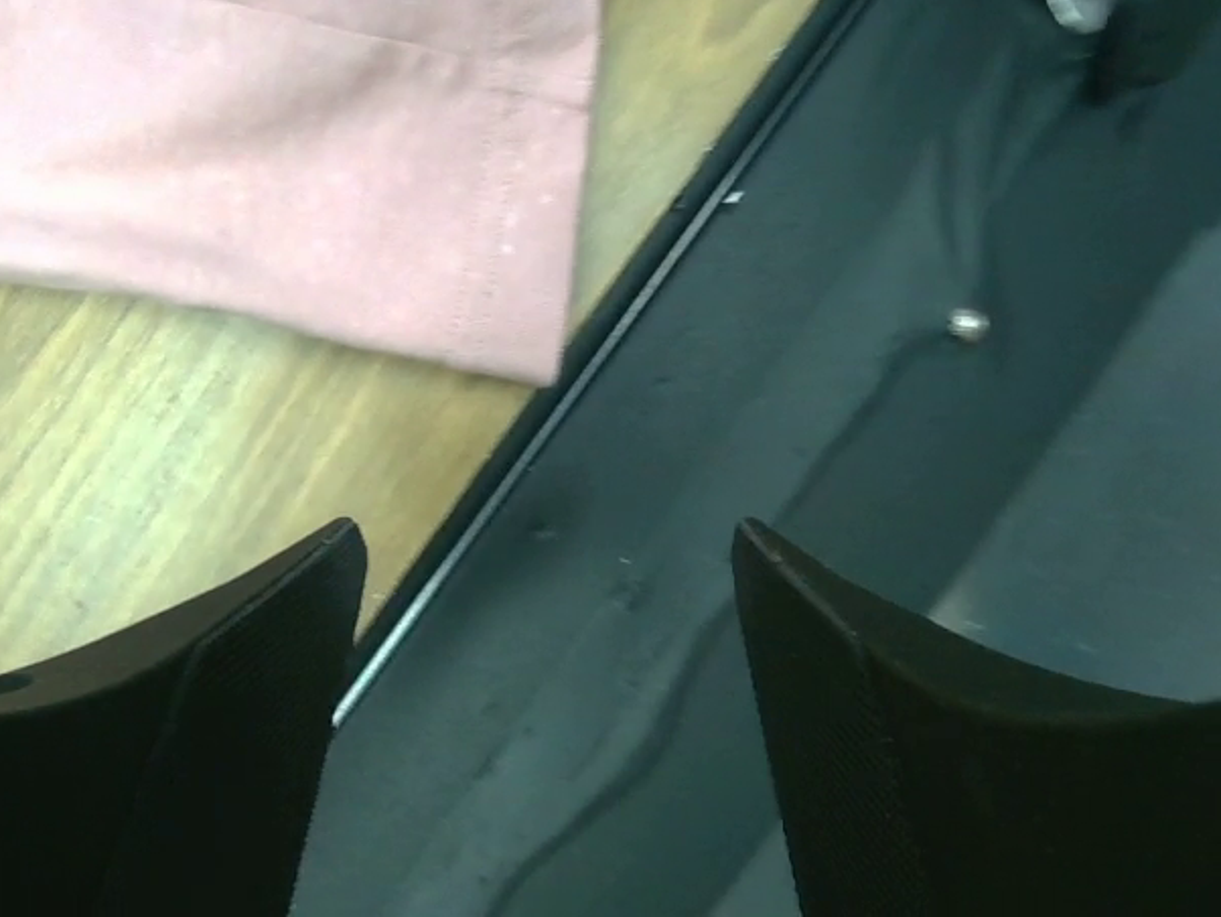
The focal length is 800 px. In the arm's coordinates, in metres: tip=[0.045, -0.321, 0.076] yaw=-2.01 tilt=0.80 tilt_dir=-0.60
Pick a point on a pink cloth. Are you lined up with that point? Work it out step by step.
Pink cloth: at (317, 136)
Where the gripper would land if lowered straight down: (514, 489)
Gap right in the image ≈ -0.048 m
Gap up in the image ≈ 0.088 m
Image right, in the arm's axes = (cos(yaw), sin(yaw)) = (cos(-2.01), sin(-2.01)) = (-0.425, -0.905)
Image up, in the arm's axes = (-sin(yaw), cos(yaw)) = (0.905, -0.425)
Move = gap right * image right + gap up * image up = -0.048 * (-0.425, -0.905) + 0.088 * (0.905, -0.425) = (0.100, 0.006) m
Target = tip + move = (0.045, -0.321) + (0.100, 0.006) = (0.145, -0.315) m
Length of the move = sqrt(0.100^2 + 0.006^2) = 0.100 m
Lined up (within 0.02 m)? 0.100 >= 0.02, so no
